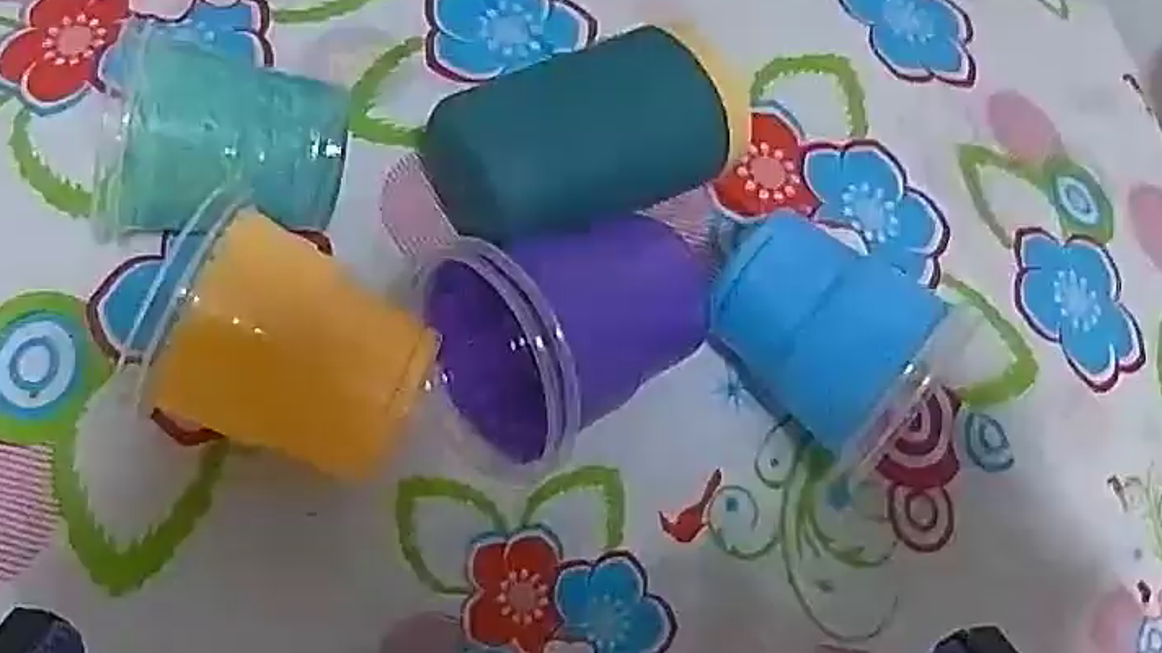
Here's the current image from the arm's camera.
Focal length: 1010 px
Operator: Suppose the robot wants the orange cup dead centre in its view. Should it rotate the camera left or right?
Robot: Left.
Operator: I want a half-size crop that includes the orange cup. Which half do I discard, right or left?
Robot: Right.
